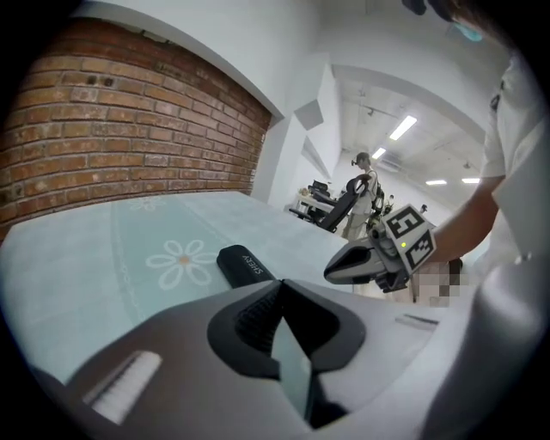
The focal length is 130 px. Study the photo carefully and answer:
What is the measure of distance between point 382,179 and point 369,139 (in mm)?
1627

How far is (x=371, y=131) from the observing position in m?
3.030

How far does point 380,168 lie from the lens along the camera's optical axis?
13.415 feet

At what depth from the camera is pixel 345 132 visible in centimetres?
374.0

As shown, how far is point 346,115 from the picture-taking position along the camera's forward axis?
2779 mm

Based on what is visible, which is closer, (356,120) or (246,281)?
(246,281)

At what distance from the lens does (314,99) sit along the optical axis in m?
0.770

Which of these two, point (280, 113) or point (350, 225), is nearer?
point (280, 113)

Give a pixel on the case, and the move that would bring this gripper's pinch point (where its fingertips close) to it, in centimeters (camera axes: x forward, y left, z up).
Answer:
(246,265), offset (10.4, 6.3, -3.0)

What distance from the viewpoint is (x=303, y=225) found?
666 mm

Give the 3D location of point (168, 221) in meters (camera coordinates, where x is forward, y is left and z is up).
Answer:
(0.327, 0.337, -0.012)

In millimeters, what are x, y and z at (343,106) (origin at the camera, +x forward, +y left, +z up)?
(2445, -1653, 2785)

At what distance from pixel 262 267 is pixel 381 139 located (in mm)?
5231

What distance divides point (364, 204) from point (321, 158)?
133.9 centimetres

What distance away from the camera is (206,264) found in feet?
0.816

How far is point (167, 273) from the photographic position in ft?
0.612

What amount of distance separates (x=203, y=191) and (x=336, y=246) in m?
0.805

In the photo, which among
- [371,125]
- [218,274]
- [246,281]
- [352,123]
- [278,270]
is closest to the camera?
[246,281]
